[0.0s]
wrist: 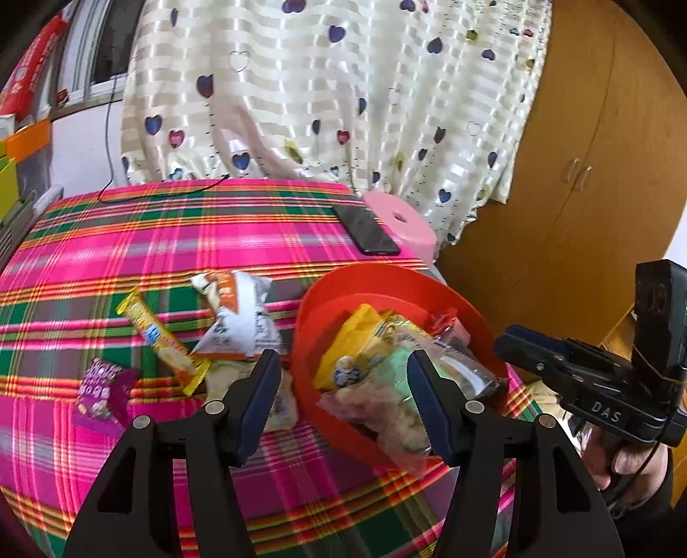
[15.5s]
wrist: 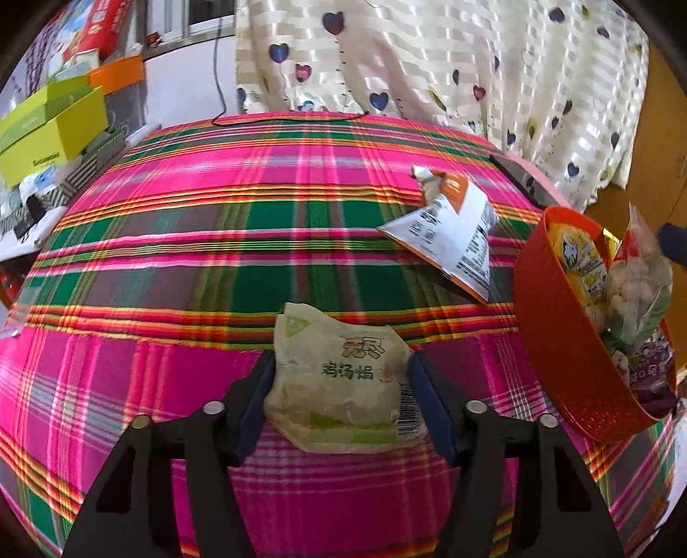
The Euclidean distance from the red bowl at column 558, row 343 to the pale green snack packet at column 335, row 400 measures 131 mm.
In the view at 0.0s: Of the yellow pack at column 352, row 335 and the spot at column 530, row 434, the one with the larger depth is the yellow pack at column 352, row 335.
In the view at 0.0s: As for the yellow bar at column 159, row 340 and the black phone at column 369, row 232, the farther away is the black phone.
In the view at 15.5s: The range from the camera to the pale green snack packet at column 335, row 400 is 101 mm.
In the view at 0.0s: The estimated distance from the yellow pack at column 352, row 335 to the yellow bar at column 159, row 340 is 169 mm.
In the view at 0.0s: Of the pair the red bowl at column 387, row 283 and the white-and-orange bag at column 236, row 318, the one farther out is the red bowl.
